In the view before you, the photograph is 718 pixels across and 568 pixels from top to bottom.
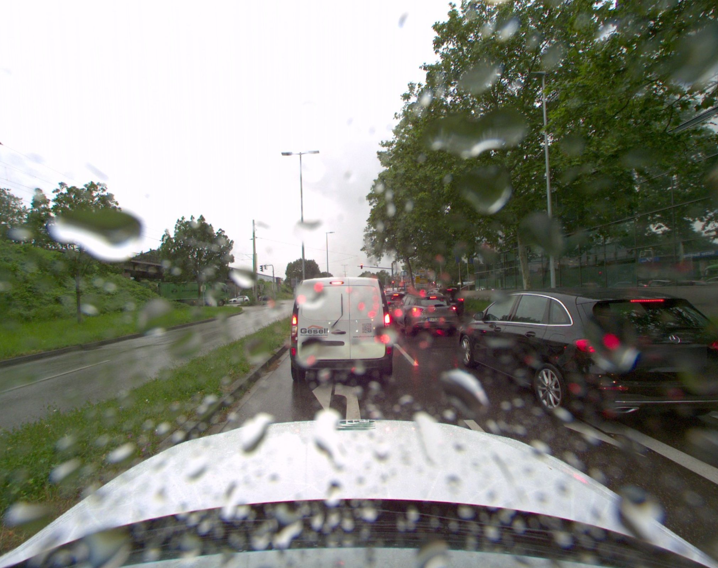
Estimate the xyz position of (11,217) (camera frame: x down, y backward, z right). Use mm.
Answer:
(-12465, -62584, -66225)

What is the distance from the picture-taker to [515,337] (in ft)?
16.3

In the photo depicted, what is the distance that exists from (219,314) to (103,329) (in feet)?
34.8

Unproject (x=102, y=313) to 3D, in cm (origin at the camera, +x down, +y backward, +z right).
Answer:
(192, -2217, -1716)

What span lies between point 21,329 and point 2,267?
10.2m

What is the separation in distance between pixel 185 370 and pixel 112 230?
48.7 feet

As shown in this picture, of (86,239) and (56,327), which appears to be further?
(86,239)

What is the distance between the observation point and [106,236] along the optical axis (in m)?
16.6

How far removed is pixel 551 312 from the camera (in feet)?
15.0

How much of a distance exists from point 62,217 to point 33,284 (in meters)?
6.78

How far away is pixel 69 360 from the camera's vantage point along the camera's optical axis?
12009 millimetres

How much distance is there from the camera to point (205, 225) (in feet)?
102

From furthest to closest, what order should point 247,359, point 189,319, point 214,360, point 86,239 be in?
point 189,319, point 86,239, point 247,359, point 214,360

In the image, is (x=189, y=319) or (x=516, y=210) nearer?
(x=516, y=210)

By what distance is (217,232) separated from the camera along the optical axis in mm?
32306

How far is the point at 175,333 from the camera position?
64.3ft

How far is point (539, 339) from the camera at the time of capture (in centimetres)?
439

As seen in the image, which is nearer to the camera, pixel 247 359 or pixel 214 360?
pixel 214 360

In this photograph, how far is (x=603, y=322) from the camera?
4.13 metres

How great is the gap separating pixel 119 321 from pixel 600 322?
2344 centimetres

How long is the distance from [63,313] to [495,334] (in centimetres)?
2364

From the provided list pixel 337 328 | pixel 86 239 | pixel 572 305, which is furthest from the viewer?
pixel 86 239

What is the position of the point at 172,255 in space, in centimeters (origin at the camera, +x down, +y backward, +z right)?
(-260, -3176, -1768)
